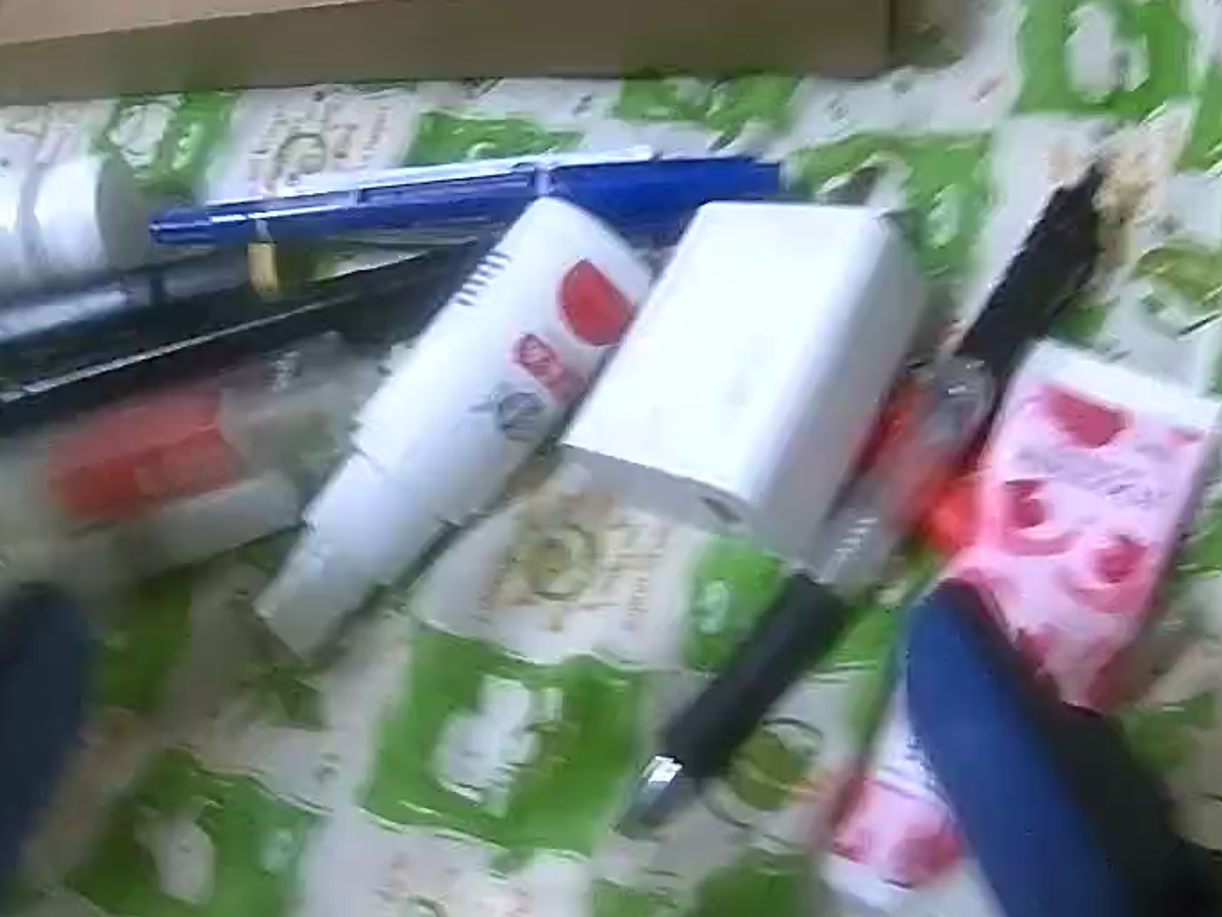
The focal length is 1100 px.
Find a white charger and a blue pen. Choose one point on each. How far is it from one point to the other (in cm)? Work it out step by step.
White charger: pixel (740, 401), depth ≈ 17.3 cm
Blue pen: pixel (631, 192), depth ≈ 21.9 cm
Gap across the image ≈ 4.0 cm
Depth gap = 21.9 - 17.3 = 4.6 cm
Total distance = √(gap across the image² + depth gap²) = √(4.0² + 4.6²) = 6.1 cm
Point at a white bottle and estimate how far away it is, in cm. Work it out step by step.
Pixel: (511, 353)
Edge pixels: (278, 637), (614, 230)
Size in the image = √((614 - 278)² + (637 - 230)²) = 528 px
True size ≈ 9.9 cm
Distance = focal length · true size / size in the image = 1100 · 9.9 / 528 = 20.6 cm
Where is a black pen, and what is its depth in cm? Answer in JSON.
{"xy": [958, 392], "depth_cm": 17.5}
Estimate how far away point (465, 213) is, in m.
0.228
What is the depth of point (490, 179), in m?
0.226
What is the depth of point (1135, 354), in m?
0.170
